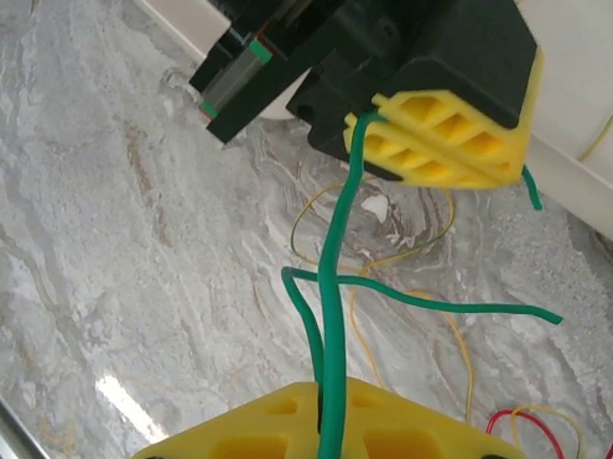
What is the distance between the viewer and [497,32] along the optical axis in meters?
0.130

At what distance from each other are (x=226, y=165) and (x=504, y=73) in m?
0.291

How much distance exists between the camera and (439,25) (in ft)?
0.385

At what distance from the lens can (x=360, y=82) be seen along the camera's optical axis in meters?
0.120

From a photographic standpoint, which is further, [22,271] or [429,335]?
[22,271]

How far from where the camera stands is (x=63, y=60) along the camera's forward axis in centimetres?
45.1

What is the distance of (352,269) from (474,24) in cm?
24.3

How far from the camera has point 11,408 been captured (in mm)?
364

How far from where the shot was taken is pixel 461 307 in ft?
1.075

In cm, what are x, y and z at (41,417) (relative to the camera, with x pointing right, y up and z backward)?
(-19.4, -13.8, -35.8)

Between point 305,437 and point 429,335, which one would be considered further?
point 429,335

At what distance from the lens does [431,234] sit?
0.350 meters

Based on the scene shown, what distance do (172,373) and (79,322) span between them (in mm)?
87

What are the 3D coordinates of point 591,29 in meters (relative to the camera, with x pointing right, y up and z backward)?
(0.225, 0.159, -0.371)

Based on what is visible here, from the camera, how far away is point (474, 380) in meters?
0.318

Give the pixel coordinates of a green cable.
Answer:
(334,282)

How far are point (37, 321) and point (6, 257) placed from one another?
64mm

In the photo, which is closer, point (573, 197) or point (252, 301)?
point (573, 197)
